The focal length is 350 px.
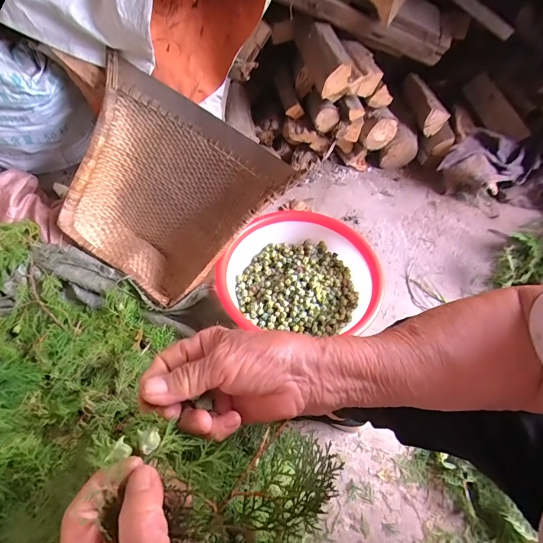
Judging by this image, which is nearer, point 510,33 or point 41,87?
point 41,87

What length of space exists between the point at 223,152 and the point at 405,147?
609mm

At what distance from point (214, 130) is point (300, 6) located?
1.336 ft

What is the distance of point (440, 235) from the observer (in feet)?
3.264

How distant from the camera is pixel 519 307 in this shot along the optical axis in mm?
268

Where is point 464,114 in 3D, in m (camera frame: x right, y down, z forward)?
(0.589, -0.481, 1.076)

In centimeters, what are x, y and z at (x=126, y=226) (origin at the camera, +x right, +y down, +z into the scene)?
(-37.1, -11.5, 89.9)

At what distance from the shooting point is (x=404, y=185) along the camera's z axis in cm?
109.5

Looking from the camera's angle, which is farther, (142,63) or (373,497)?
(142,63)

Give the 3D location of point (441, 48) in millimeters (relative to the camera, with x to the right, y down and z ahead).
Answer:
(491, -642, 1015)

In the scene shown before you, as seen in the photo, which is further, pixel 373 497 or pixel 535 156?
pixel 535 156

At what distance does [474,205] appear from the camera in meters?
1.063

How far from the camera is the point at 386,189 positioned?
1080 millimetres

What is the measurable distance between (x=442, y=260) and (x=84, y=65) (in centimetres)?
96.6

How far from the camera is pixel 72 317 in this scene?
0.772 m

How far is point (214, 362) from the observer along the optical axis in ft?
0.762

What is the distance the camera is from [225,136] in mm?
775

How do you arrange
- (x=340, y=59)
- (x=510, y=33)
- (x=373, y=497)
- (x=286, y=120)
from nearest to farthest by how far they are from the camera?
(x=373, y=497) < (x=340, y=59) < (x=286, y=120) < (x=510, y=33)

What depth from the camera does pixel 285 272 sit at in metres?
0.839

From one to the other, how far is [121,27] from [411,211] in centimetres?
84.2

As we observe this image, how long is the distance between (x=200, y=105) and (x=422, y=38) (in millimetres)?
656

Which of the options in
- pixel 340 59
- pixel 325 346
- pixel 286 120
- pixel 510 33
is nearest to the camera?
pixel 325 346

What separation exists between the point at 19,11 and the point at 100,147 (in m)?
0.275
